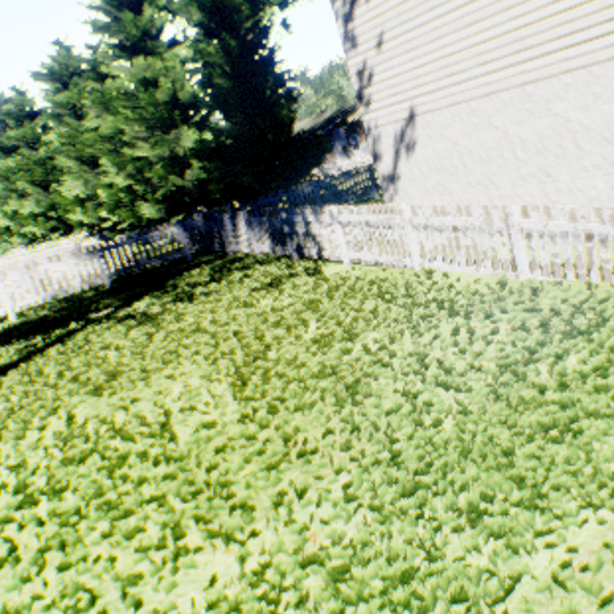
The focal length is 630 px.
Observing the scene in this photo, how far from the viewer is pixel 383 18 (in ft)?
37.6

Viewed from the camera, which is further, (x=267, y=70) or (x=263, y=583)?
(x=267, y=70)

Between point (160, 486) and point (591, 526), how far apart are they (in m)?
3.59

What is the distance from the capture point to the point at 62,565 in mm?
5108

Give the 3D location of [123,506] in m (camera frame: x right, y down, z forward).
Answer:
(-1.42, 1.58, 5.69)

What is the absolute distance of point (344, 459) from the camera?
526 centimetres

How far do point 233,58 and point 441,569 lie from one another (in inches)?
886

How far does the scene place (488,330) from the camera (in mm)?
6953

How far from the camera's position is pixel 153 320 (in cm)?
1325

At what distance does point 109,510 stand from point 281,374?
2.39m

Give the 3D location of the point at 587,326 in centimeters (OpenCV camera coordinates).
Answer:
(282, 20, 601)

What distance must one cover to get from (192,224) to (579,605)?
20230mm

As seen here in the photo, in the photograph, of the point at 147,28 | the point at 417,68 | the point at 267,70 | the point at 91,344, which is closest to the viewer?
the point at 417,68

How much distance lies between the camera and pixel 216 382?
8261 mm

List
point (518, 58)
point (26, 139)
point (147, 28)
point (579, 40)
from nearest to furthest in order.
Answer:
point (579, 40) < point (518, 58) < point (147, 28) < point (26, 139)

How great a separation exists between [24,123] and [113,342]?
41782mm

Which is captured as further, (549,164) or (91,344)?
(91,344)

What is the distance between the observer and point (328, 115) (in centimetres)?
6558

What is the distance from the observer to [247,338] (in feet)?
31.3

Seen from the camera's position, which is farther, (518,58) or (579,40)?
(518,58)

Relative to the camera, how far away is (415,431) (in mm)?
5209

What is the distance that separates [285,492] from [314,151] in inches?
847

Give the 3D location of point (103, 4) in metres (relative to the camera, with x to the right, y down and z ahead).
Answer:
(-8.83, -13.55, 28.91)
